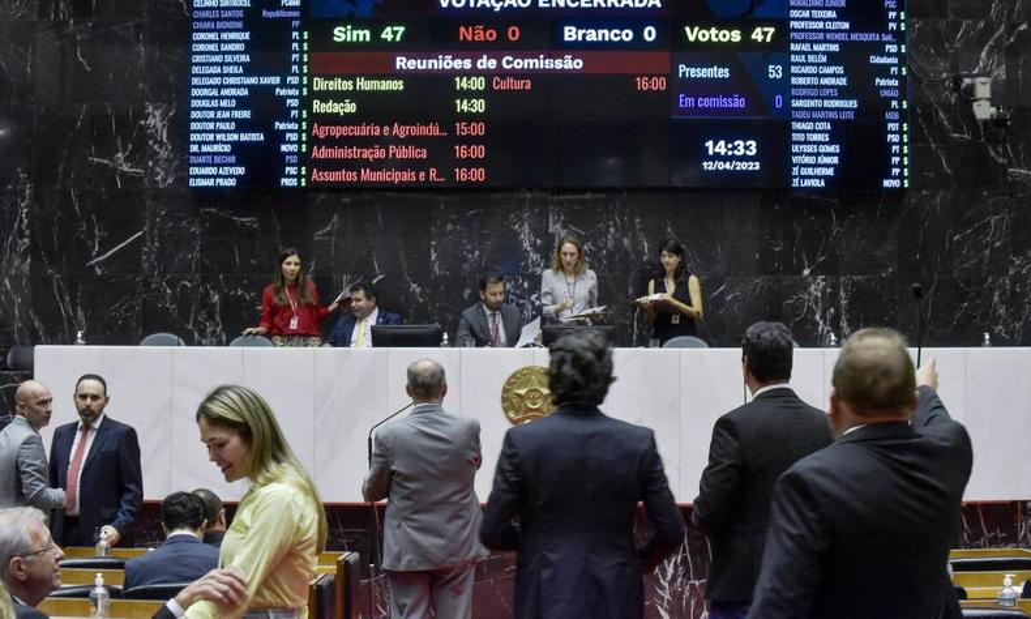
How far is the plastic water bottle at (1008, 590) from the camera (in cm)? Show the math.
Edge pixels: (1008, 573), (1008, 608)
Actual size ≈ 13.1 cm
Size in pixels = 608 − 573 = 35 px
Focal length ≈ 1320 px
Depth = focal length × actual size ÷ size in pixels = 1320 × 13.1 ÷ 35 = 494.1 cm
